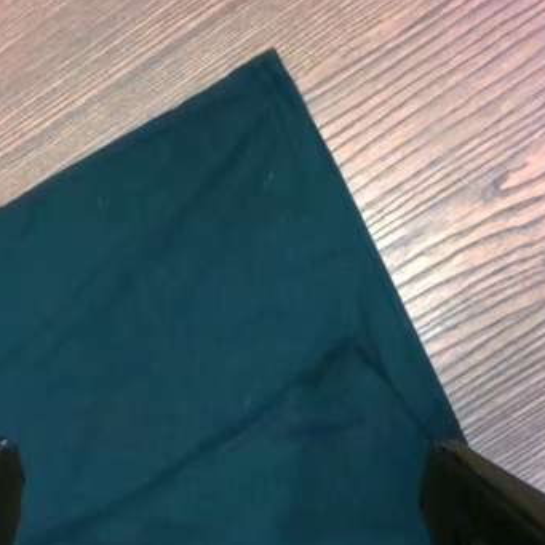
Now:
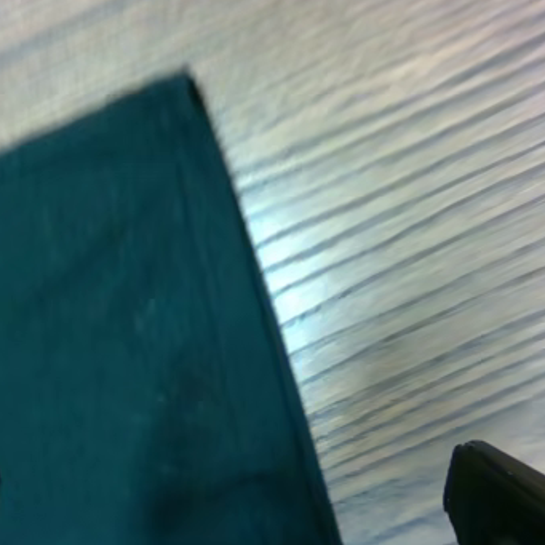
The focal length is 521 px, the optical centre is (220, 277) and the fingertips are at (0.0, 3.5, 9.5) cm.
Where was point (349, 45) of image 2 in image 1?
[344, 22]
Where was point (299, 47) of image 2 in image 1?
[316, 27]
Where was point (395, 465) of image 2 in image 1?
[401, 229]
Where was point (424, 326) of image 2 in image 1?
[407, 158]
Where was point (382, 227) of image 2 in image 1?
[376, 113]
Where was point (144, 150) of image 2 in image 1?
[255, 95]
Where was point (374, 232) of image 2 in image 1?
[372, 116]
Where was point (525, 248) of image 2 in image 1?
[454, 109]
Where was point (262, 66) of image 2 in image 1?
[298, 40]
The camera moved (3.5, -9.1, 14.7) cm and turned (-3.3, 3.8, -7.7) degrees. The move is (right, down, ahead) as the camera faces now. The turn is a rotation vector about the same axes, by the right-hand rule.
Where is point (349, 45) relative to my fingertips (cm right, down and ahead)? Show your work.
Same point in image 1: (344, 22)
Lens distortion: small
Corrected for the turn = (344, 22) rotated by (3.3, -3.8, 7.7) degrees = (346, 5)
Shift in y = 5 − 45 = -40 px
Pixels from centre = 5 − 277 = -272 px
Depth = (focal length × move down − pixels from centre × move ahead) ÷ shift = (521 × (-9.1) − (-272) × 14.7) ÷ (-40) = (-4741.1 − (-3998.4)) ÷ (-40) = -742.7 ÷ (-40) = 18.6 cm
Right of the camera = (x − centre x) × depth ÷ focal length = (349 − 220) × 18.6 ÷ 521 = 4.6 cm
Down from the camera = (y − centre y) × depth ÷ focal length = (45 − 277) × 18.6 ÷ 521 = -8.3 cm
From the fingertips = (right, down, depth) − fingertips = (4.6, -8.3, 18.6) − (0.0, 3.5, 9.5) = (4.6, -11.8, 9.1) cm
Between the fingers? no
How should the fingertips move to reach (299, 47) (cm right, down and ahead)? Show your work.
Same point in image 1: (316, 27)
Lens distortion: small
Corrected for the turn = (316, 27) rotated by (3.3, -3.8, 7.7) degrees = (318, 6)
Shift in y = 6 − 47 = -41 px
Pixels from centre = 6 − 277 = -271 px
Depth = (focal length × move down − pixels from centre × move ahead) ÷ shift = (521 × (-9.1) − (-271) × 14.7) ÷ (-41) = (-4741.1 − (-3983.7)) ÷ (-41) = -757.4 ÷ (-41) = 18.5 cm
Right of the camera = (x − centre x) × depth ÷ focal length = (299 − 220) × 18.5 ÷ 521 = 2.8 cm
Down from the camera = (y − centre y) × depth ÷ focal length = (47 − 277) × 18.5 ÷ 521 = -8.2 cm
From the fingertips = (right, down, depth) − fingertips = (2.8, -8.2, 18.5) − (0.0, 3.5, 9.5) = (2.8, -11.7, 9.0) cm
Between the fingers? no
